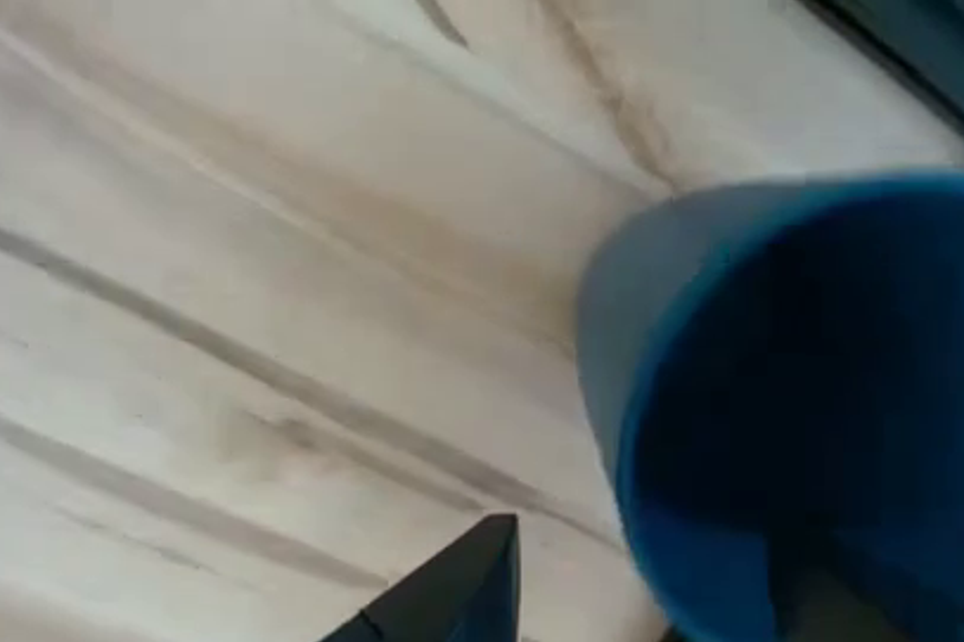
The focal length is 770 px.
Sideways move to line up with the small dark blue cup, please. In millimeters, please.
51mm to the right

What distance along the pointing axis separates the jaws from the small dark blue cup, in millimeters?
Approximately 74mm

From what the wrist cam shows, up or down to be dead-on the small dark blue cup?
Up

